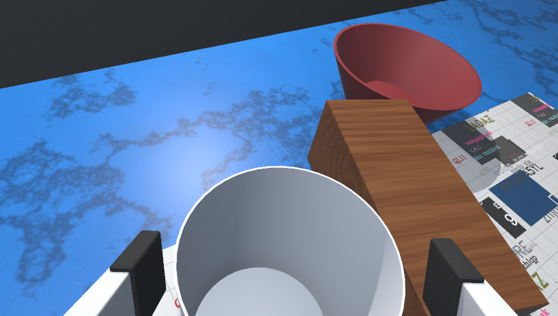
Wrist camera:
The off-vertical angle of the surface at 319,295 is 2 degrees.
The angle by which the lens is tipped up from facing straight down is 43 degrees.
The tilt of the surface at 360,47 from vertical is 28 degrees.
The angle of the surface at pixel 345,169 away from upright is 0 degrees.
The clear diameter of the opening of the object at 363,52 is 16.7 centimetres.
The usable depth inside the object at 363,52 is 6.4 centimetres.
